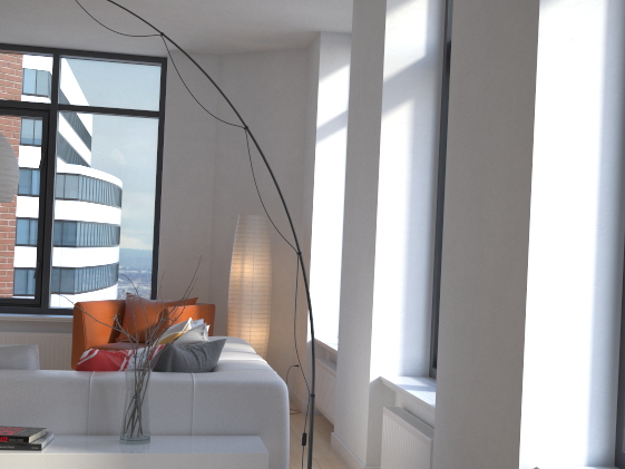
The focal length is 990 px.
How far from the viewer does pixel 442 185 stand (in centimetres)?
548

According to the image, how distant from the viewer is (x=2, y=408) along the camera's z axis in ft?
13.1

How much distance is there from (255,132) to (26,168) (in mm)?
2165

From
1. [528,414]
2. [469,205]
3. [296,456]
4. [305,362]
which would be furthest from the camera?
[305,362]

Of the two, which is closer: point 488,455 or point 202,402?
point 488,455

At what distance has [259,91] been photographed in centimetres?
871

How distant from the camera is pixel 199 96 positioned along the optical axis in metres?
8.97

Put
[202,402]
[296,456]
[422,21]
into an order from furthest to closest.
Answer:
[296,456] → [422,21] → [202,402]

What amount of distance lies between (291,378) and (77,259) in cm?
237

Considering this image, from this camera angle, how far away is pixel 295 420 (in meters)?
7.42

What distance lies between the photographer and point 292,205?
8448 millimetres

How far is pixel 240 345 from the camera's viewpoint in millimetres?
5572

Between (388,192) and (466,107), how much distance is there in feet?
5.16

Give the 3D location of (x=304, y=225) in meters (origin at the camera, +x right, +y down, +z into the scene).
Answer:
(-0.06, -0.07, 8.14)

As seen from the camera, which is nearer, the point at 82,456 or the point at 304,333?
the point at 82,456

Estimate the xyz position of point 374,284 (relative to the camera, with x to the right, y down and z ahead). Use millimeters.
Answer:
(347, 278, 5470)

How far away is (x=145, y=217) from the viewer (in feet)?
30.6

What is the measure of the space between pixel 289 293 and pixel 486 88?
4.91 m

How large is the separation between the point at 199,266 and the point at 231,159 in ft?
3.28

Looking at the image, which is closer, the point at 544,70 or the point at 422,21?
the point at 544,70

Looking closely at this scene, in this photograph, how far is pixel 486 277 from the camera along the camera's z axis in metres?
3.60

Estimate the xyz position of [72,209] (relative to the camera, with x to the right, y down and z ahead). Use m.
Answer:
(-2.19, -0.22, 9.24)

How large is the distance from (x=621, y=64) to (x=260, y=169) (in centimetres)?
561
